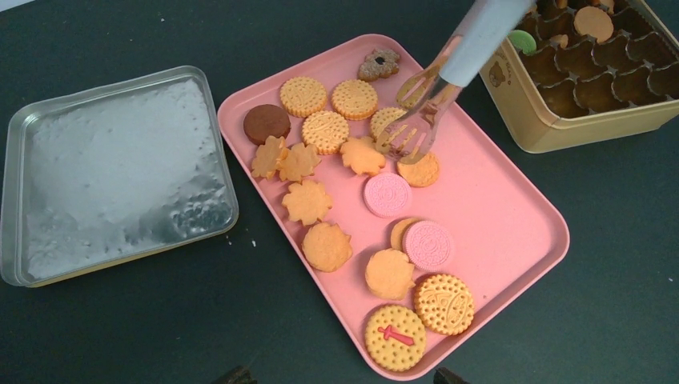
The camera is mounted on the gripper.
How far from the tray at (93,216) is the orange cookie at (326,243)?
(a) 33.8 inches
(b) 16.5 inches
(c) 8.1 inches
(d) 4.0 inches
c
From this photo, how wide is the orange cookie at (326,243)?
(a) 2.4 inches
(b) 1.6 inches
b
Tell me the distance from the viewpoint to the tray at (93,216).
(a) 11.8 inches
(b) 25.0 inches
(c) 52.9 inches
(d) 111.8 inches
a
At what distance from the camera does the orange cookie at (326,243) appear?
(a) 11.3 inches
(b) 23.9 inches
a
